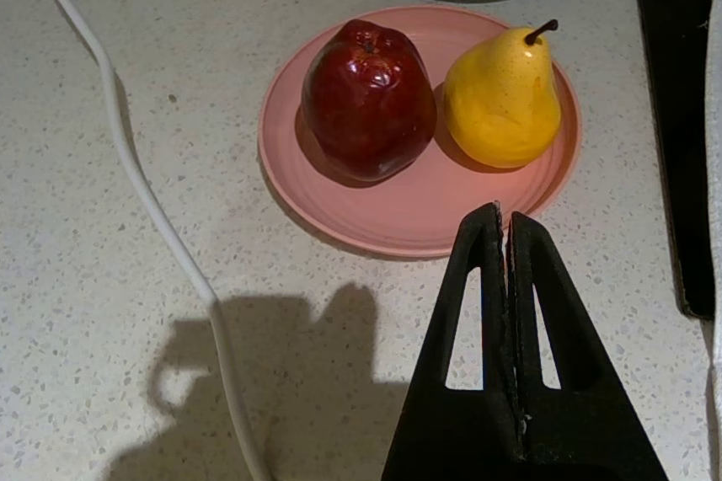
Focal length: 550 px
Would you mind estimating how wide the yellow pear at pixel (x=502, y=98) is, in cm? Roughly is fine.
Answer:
7cm
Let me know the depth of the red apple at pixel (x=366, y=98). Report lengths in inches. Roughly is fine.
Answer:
11in
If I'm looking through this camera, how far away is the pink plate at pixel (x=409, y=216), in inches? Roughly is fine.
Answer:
13in
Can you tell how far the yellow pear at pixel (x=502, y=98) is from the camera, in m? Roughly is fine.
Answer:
0.29m
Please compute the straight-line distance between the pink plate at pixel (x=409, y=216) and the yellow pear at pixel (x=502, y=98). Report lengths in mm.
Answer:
86mm
